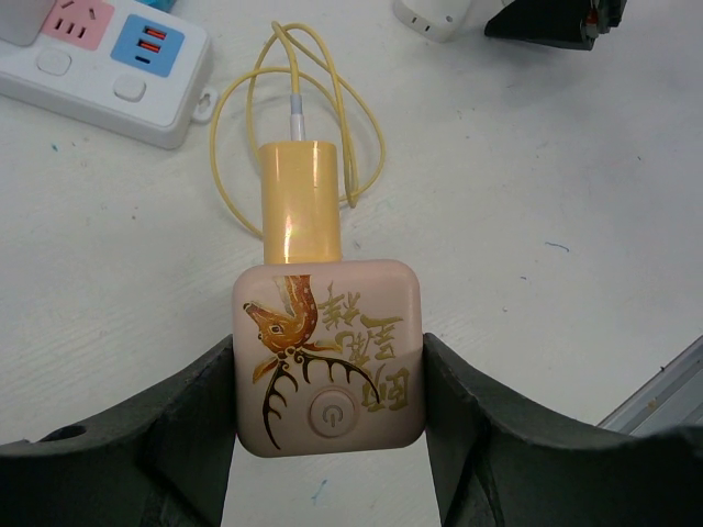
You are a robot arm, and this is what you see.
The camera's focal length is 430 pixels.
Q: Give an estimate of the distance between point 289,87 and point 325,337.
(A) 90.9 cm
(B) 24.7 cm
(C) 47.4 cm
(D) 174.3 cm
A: B
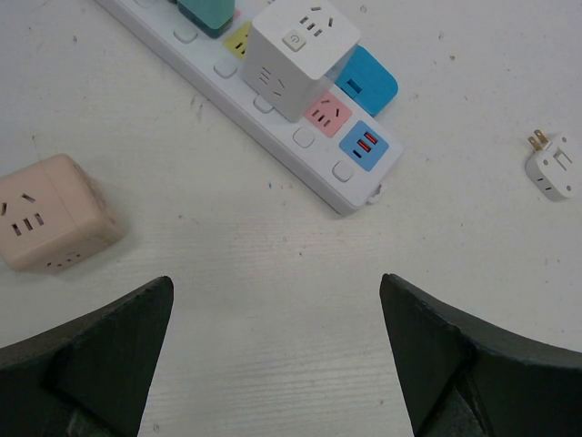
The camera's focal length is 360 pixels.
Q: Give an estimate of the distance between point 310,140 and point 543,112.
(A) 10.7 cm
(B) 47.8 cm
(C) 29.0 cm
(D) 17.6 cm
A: C
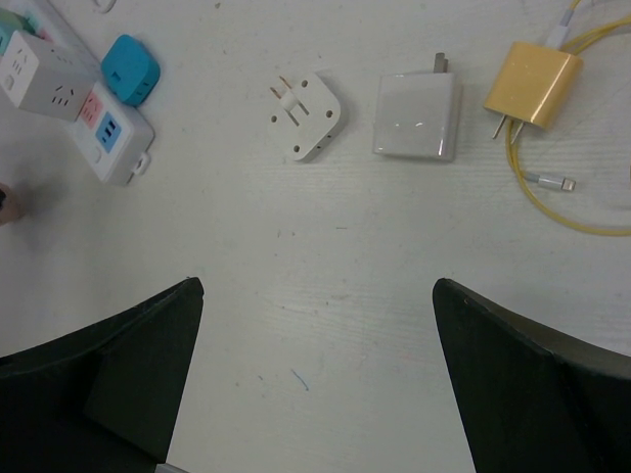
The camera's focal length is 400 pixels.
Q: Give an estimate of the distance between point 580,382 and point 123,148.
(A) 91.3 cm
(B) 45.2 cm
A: B
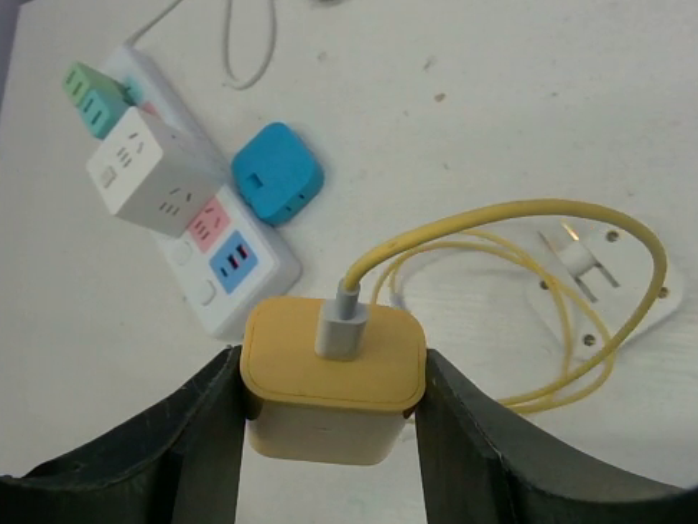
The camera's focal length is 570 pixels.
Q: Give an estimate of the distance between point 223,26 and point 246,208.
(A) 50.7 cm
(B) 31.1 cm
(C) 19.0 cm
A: C
